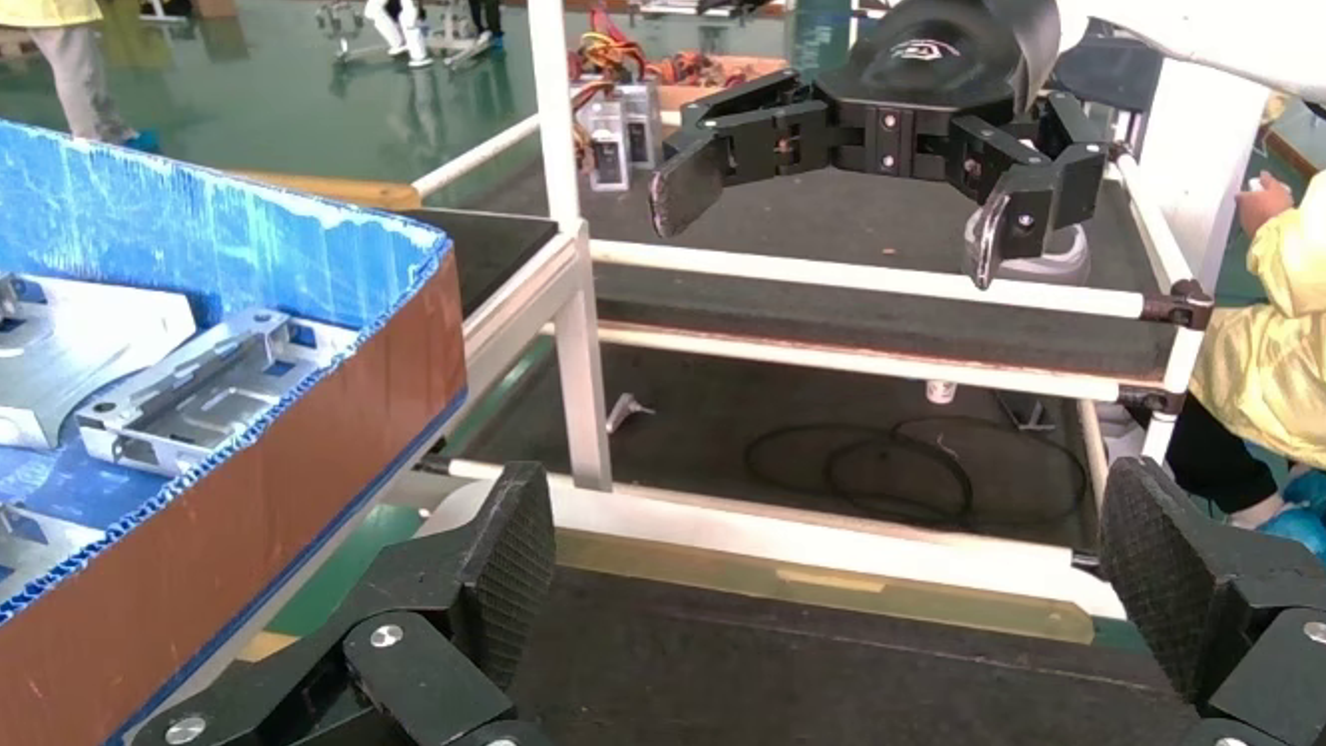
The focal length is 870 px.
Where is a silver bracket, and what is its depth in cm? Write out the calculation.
Location: (154, 425)
Edge pixels: (99, 458), (321, 325)
Span in pixels = √((321 - 99)² + (458 - 325)²) = 259 px
Real span ≈ 12.3 cm
Depth = focal length × real span / span in pixels = 870 × 12.3 / 259 = 41.3 cm
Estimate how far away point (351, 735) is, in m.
0.10
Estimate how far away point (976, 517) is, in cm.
140.7
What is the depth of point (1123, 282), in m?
1.11
